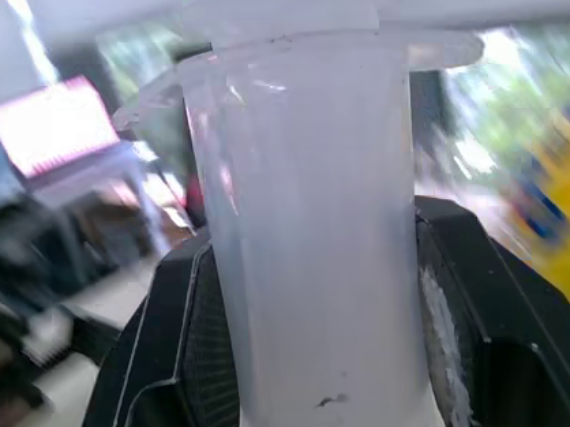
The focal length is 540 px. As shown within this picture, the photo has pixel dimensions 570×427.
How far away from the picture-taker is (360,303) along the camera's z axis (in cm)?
7.9

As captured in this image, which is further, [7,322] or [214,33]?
[7,322]

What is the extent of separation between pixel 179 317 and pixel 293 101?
0.032 metres

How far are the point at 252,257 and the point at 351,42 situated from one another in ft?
0.107

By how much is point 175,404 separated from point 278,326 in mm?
23

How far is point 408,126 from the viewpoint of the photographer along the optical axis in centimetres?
8.2

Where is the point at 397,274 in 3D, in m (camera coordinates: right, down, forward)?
(0.017, 0.009, 0.081)

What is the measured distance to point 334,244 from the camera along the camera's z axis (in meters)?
0.077

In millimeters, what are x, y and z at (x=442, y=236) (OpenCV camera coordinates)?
(22, 3, 76)

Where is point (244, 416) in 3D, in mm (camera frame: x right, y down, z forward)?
(-7, 33, 86)

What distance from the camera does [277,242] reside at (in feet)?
0.251

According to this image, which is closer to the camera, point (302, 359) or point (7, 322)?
point (302, 359)

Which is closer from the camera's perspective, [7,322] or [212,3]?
[212,3]

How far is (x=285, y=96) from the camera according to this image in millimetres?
73

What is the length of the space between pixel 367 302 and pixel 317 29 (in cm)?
4.0

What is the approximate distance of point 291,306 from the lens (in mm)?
79

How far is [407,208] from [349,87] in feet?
0.066

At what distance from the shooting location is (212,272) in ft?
0.278

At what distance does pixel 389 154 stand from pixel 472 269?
0.020 metres

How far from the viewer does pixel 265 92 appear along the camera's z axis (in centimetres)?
7.3

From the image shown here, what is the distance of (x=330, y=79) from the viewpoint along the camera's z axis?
0.239ft
